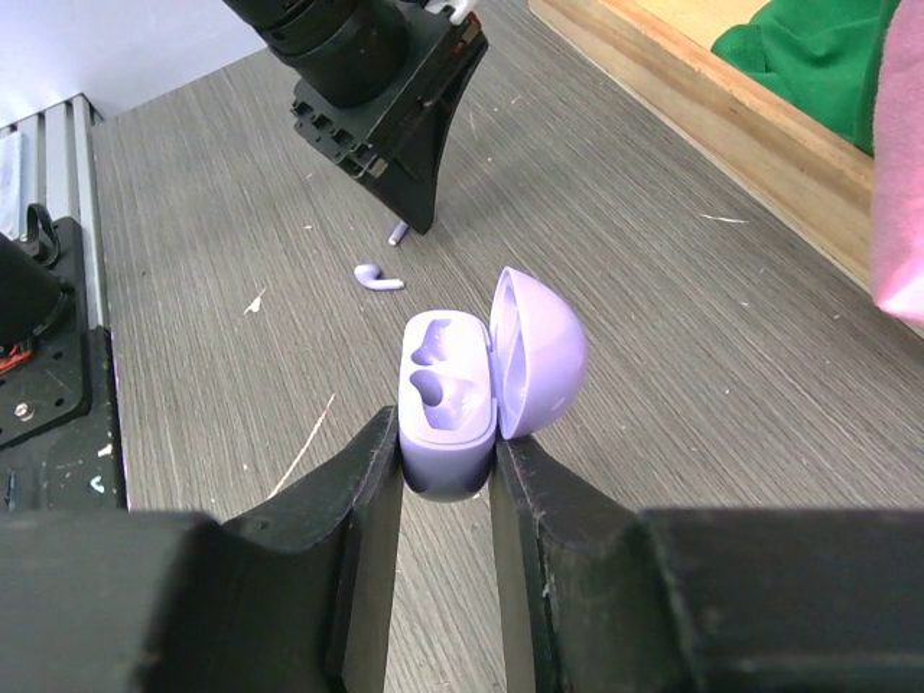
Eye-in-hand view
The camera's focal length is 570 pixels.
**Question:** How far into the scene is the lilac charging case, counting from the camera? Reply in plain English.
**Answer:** The camera is separated from the lilac charging case by 4.8 inches.

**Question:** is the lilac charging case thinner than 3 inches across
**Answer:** Yes.

